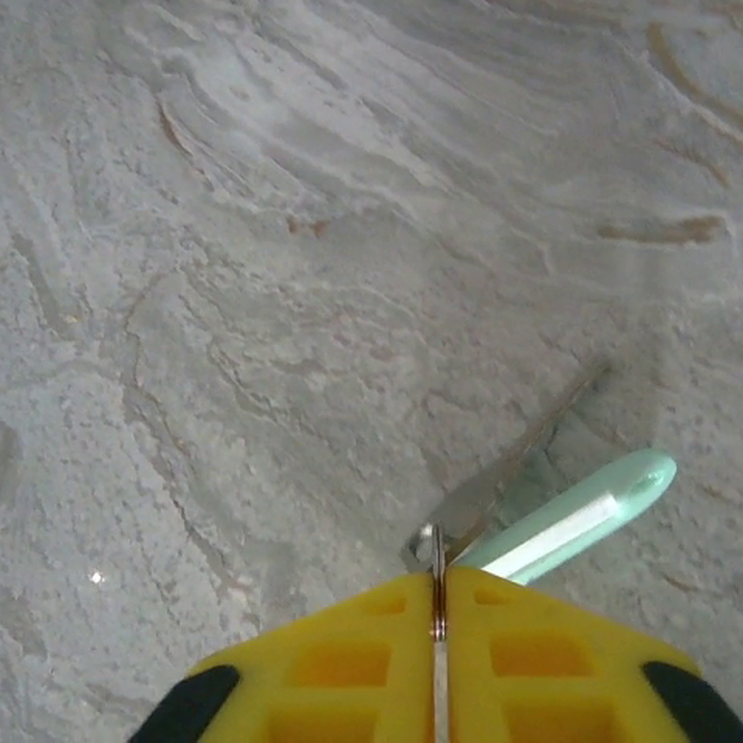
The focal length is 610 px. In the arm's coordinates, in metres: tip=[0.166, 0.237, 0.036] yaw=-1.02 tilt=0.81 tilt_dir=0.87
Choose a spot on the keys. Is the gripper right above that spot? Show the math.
Keys: pixel (568, 523)
Going straight down, the gripper lands at: (477, 595)
Offset right in the picture ≈ 0.019 m
Offset up in the picture ≈ 0.010 m
Picture right, in the arm's axes = (cos(yaw), sin(yaw)) = (cos(-1.02), sin(-1.02)) = (0.523, -0.852)
Picture up, in the arm's axes = (-sin(yaw), cos(yaw)) = (0.852, 0.523)
Move = offset right × picture right + offset up × picture up = 0.019 × (0.523, -0.852) + 0.010 × (0.852, 0.523) = (0.018, -0.011) m
Target = tip + move = (0.166, 0.237) + (0.018, -0.011) = (0.184, 0.226) m
Length of the move = √(0.018² + (-0.011)²) = 0.021 m
Lined up (within 0.02 m)? 0.021 ≥ 0.02, so no
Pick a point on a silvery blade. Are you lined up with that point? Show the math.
Silvery blade: pixel (513, 458)
Going straight down, the gripper lands at: (477, 595)
Offset right in the picture ≈ 0.008 m
Offset up in the picture ≈ 0.024 m
Picture right, in the arm's axes = (cos(yaw), sin(yaw)) = (cos(-1.02), sin(-1.02)) = (0.523, -0.852)
Picture up, in the arm's axes = (-sin(yaw), cos(yaw)) = (0.852, 0.523)
Move = offset right × picture right + offset up × picture up = 0.008 × (0.523, -0.852) + 0.024 × (0.852, 0.523) = (0.025, 0.006) m
Target = tip + move = (0.166, 0.237) + (0.025, 0.006) = (0.191, 0.243) m
Length of the move = √(0.025² + 0.006²) = 0.026 m
Lined up (within 0.02 m)? 0.026 ≥ 0.02, so no
